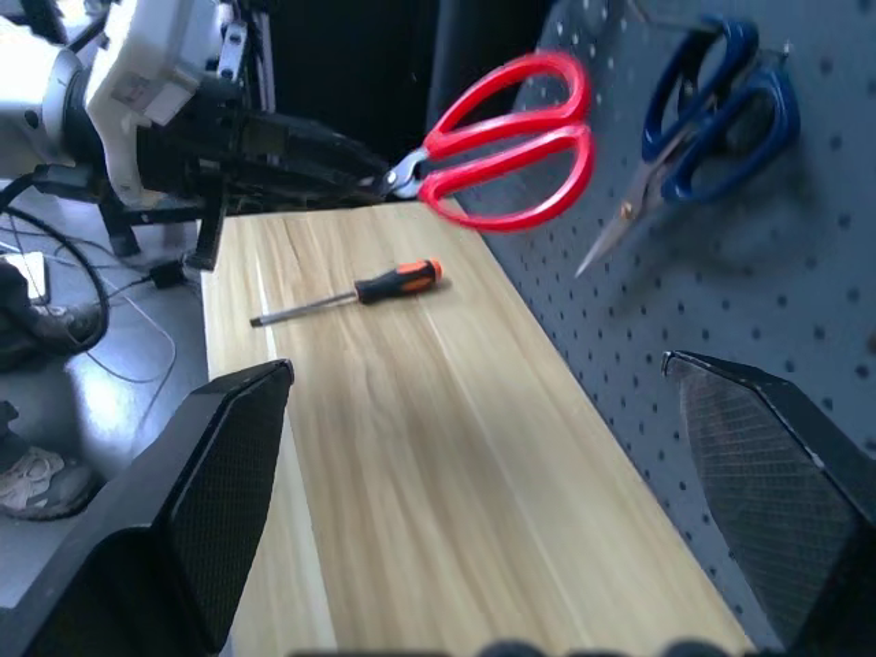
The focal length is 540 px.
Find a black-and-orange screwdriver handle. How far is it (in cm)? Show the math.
Position in the image: (408, 279)
Endpoints: (356, 292), (441, 271)
Apparent size = sqrt((441 - 356)^2 + (292 - 271)^2) = 88 px
Physical size: about 8.2 cm
Depth = focal length * physical size / apparent size = 540 * 8.2 / 88 = 50.3 cm
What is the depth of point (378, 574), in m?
0.319
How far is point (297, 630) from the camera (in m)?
0.293
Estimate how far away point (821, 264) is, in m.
0.243
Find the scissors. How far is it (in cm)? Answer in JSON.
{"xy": [746, 101], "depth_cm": 23.4}
